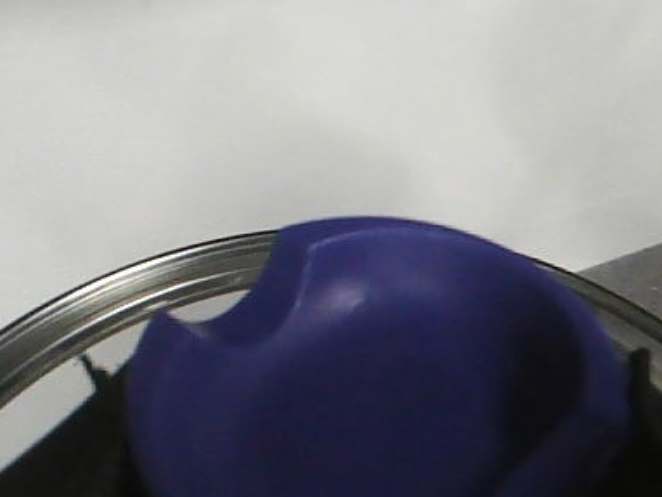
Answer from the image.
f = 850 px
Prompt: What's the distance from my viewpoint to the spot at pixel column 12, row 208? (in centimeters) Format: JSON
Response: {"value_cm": 37}

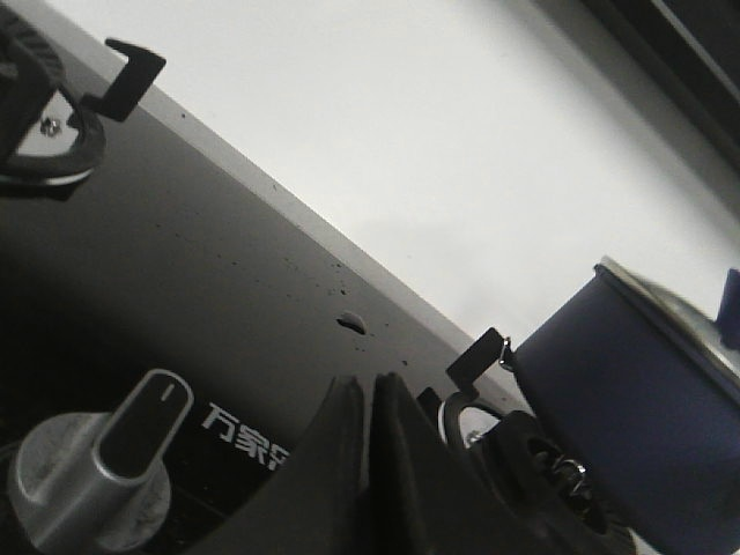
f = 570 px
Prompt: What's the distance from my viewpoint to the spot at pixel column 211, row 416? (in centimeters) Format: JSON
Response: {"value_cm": 23}

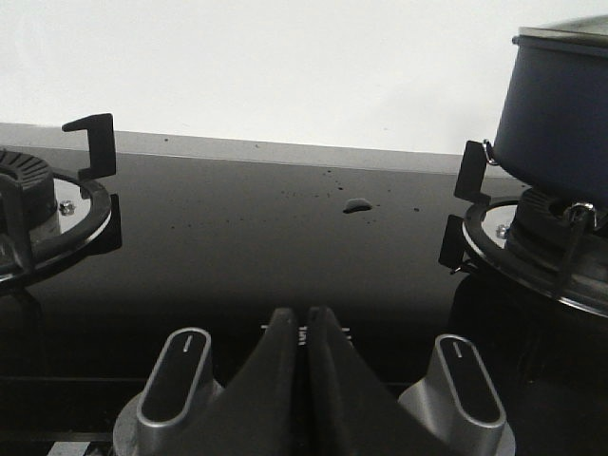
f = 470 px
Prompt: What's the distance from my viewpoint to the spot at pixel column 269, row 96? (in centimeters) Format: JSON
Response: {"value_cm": 54}

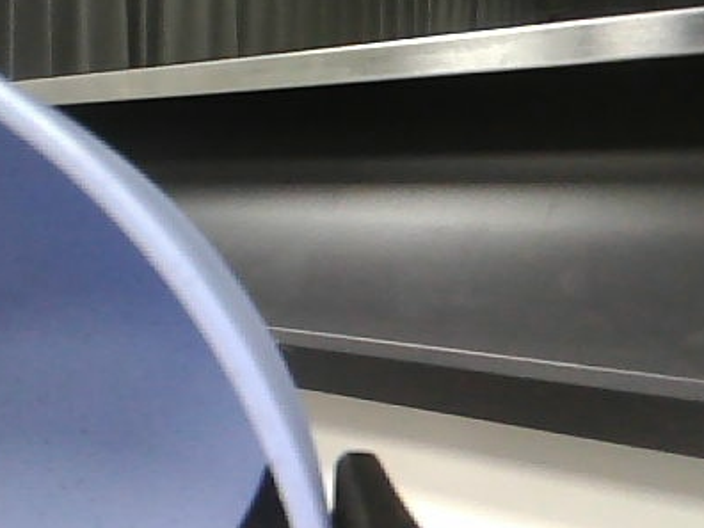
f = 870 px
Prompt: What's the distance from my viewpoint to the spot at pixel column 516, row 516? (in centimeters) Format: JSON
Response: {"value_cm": 36}

